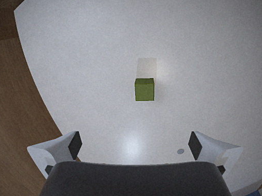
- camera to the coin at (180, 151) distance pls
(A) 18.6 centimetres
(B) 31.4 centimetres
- B
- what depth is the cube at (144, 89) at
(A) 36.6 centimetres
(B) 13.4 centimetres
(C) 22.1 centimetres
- C
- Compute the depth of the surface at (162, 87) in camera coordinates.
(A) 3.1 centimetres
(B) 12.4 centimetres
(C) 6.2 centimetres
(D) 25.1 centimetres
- D
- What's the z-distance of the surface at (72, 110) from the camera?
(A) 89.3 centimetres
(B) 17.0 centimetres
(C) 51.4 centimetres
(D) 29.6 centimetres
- D
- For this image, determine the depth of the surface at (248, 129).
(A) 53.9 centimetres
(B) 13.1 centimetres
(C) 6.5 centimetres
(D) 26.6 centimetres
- D
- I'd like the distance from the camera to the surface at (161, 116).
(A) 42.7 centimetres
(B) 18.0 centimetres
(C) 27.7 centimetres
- C
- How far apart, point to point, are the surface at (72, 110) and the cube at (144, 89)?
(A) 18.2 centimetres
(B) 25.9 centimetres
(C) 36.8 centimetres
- A
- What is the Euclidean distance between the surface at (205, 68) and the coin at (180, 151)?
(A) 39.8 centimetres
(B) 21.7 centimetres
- B
